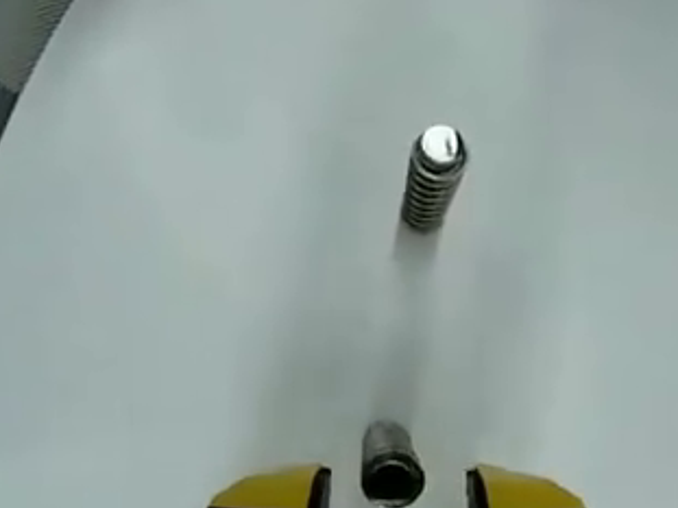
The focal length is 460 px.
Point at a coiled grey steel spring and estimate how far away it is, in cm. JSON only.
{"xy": [441, 151], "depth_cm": 11.6}
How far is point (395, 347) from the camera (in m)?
0.16
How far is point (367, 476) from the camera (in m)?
0.10
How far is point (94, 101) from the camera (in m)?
0.18
